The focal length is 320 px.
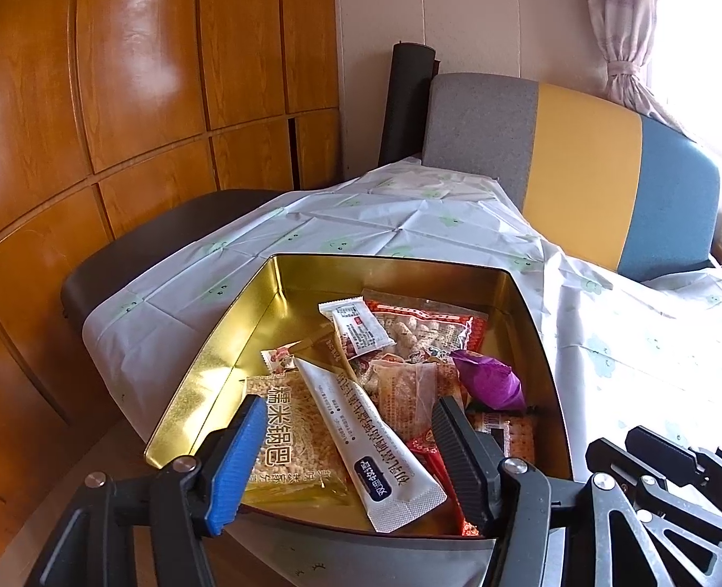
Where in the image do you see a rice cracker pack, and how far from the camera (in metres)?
[288,437], 0.205 metres

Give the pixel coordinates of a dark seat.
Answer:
[140,257]

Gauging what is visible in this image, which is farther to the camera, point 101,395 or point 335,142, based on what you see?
point 335,142

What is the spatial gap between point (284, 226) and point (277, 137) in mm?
705

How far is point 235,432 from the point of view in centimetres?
9.1

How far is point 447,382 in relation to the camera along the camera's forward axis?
220 mm

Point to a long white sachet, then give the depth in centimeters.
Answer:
[367, 447], 18.2 centimeters

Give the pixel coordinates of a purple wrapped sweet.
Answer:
(491,381)

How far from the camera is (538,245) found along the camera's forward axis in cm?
49.3

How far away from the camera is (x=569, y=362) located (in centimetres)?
28.5

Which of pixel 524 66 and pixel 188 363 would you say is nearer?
pixel 188 363

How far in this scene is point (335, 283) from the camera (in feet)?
1.23

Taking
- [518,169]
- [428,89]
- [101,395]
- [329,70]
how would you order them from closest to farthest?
[101,395] < [518,169] < [428,89] < [329,70]

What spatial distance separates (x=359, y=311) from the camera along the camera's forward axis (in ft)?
1.08

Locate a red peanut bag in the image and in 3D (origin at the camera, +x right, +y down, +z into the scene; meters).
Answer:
[425, 326], at (0.061, 0.031, 0.302)

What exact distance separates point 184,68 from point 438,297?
898 millimetres

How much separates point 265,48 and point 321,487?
122.3 cm

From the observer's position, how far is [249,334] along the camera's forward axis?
0.32 metres

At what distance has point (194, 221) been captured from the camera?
637mm

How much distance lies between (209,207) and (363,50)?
3.476 ft

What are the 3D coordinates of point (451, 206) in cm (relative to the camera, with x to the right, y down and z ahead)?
(17.5, -17.0, 59.5)

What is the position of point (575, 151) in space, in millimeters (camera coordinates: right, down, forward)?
(666, -450, 770)

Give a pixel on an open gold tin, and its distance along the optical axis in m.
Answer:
(225,368), 0.275 m
